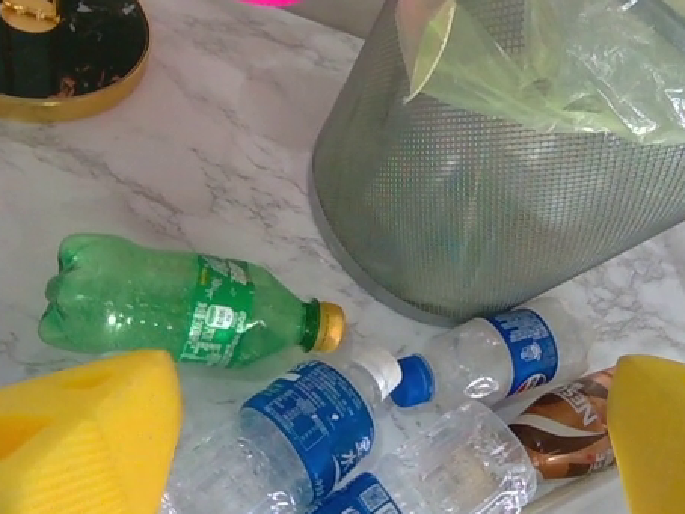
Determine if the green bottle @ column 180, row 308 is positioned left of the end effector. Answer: yes
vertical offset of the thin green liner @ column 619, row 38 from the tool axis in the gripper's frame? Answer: up by 0.8 inches
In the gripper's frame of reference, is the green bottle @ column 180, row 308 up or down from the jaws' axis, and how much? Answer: down by 4.9 inches
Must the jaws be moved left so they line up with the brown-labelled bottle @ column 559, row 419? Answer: no
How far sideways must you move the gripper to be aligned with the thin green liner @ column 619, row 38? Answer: right by 3.0 inches
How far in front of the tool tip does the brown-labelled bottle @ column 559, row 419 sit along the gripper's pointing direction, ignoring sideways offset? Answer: around 7.7 inches
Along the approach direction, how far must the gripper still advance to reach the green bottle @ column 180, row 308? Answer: around 6.5 inches
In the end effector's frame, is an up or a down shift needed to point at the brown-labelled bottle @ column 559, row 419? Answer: down
